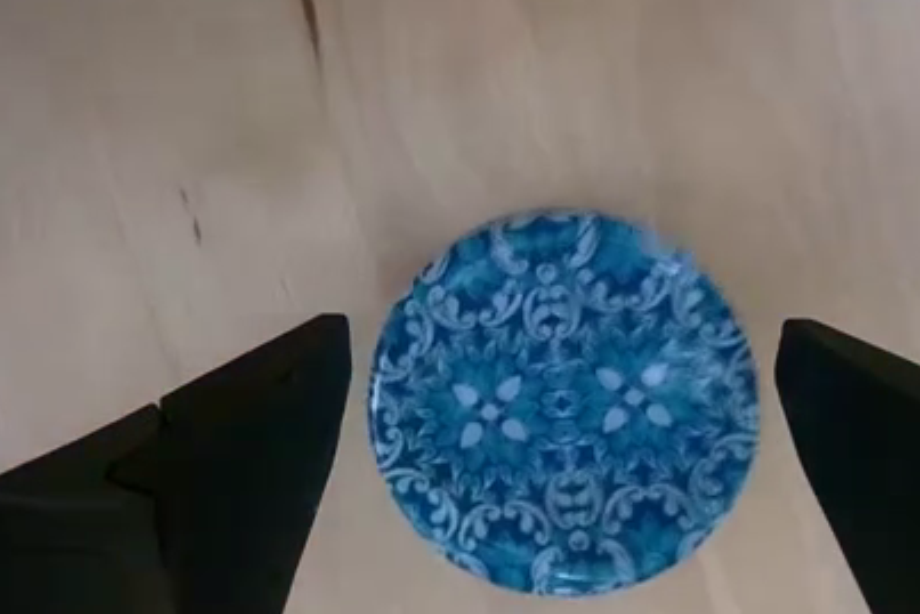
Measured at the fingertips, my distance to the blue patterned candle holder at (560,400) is 1.0 cm.
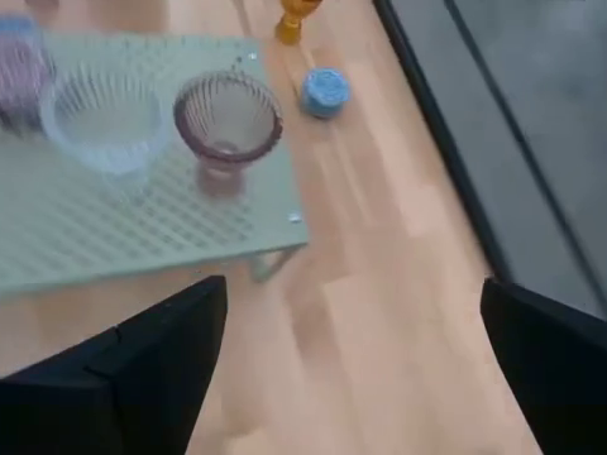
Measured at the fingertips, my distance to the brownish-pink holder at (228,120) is 19.9 cm.
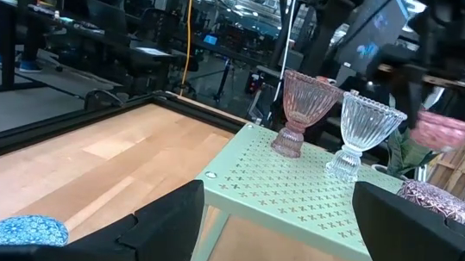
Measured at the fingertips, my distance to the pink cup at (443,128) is 33.4 cm.
